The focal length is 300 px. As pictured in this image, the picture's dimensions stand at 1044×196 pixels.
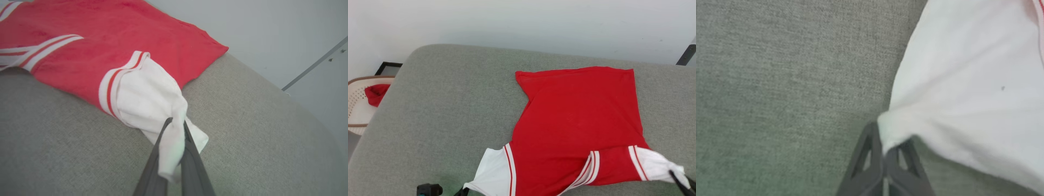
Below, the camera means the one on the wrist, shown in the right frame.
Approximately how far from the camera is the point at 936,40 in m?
0.147

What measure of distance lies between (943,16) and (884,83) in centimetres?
4.8

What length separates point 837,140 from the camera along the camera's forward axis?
0.129m

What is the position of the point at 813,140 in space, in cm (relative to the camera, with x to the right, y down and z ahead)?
(-2.3, 1.8, 12.7)

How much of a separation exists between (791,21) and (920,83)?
6.5 cm

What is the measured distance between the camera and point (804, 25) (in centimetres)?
14.0

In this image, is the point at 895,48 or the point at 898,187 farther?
the point at 895,48

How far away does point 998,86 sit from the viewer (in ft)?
0.484

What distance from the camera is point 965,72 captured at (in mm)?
144

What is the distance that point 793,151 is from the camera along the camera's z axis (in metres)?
0.125

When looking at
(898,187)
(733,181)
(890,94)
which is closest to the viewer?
(898,187)

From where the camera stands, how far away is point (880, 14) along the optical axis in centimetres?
15.0

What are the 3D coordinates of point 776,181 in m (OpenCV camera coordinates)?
(-0.037, 0.033, 0.121)

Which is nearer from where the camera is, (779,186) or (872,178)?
(872,178)

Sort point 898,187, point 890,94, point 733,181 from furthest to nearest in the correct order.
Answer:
point 890,94, point 733,181, point 898,187

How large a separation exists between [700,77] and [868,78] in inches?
2.71

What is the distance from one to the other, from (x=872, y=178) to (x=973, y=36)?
0.108 metres

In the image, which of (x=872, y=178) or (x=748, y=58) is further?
(x=748, y=58)

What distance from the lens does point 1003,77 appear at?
0.491 ft

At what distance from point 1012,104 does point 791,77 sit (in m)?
0.106

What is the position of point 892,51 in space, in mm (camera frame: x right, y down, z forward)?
(11, -23, 145)

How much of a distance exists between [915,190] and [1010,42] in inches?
4.65

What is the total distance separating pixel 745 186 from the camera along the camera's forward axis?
119 mm
